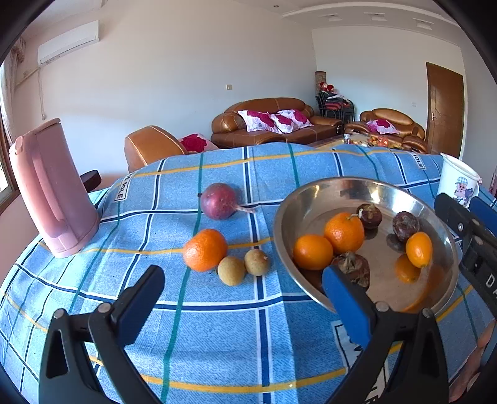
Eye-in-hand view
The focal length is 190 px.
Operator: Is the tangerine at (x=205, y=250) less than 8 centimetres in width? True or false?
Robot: true
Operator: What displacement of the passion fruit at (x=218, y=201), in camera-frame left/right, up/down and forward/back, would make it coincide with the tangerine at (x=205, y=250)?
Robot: 0.4 centimetres left, then 5.1 centimetres down, then 6.7 centimetres back
